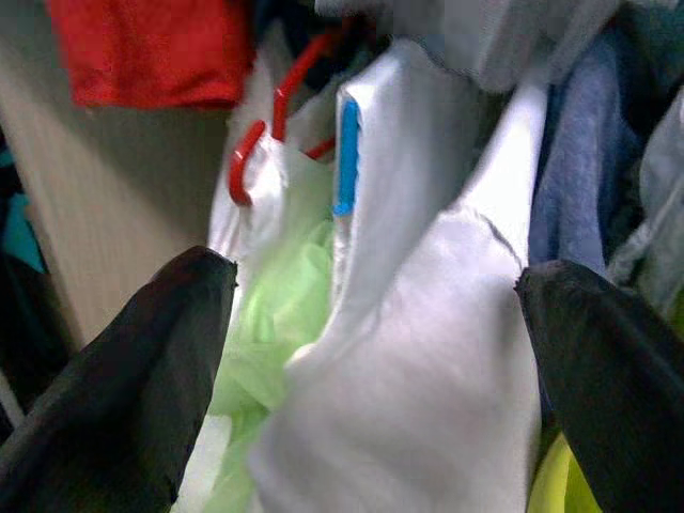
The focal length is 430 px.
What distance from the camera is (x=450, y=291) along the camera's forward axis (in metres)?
0.12

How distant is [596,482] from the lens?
73 millimetres

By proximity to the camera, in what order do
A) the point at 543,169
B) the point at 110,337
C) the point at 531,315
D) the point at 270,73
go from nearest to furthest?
1. the point at 110,337
2. the point at 531,315
3. the point at 543,169
4. the point at 270,73

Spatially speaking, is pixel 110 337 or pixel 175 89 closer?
pixel 110 337

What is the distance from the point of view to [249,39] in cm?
17.7

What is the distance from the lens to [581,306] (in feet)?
0.25

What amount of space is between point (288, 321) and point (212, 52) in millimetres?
125

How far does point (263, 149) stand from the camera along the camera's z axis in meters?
0.19

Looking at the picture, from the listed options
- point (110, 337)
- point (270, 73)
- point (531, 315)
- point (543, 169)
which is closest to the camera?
point (110, 337)

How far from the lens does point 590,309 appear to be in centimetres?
7.4

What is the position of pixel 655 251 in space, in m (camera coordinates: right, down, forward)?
(0.092, 0.000, 0.126)

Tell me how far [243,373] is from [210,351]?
0.15m

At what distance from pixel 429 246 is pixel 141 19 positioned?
0.13 meters

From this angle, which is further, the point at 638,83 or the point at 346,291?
the point at 346,291

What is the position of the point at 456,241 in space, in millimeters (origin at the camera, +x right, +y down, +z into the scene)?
(30, -3, 114)

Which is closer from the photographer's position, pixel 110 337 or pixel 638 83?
pixel 110 337

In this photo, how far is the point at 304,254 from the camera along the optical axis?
0.22m

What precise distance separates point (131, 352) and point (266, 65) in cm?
15.4

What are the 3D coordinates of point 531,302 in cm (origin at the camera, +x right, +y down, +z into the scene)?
(4.2, 1.1, 9.6)

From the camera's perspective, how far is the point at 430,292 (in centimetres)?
11.8

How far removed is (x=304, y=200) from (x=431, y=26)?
9.8 centimetres

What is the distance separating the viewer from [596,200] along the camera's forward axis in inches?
4.81

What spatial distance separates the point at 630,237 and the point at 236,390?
0.21 m
